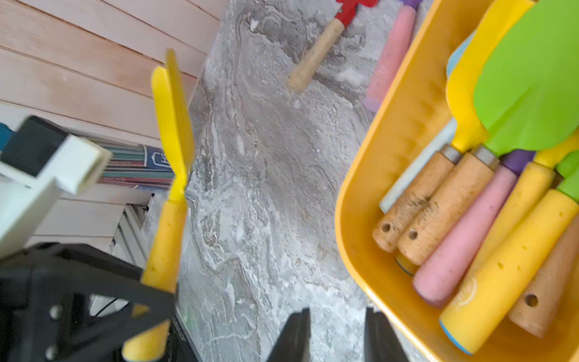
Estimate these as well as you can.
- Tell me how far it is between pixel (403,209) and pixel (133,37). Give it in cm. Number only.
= 56.4
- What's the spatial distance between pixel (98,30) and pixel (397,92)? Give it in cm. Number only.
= 54.0
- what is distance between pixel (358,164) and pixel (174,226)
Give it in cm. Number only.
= 13.6
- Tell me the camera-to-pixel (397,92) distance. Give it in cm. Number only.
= 22.6
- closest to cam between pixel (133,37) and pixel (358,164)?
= pixel (358,164)
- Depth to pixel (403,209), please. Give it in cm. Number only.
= 23.0
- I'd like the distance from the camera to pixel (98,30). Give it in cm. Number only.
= 56.2
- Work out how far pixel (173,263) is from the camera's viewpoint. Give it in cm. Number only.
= 24.0
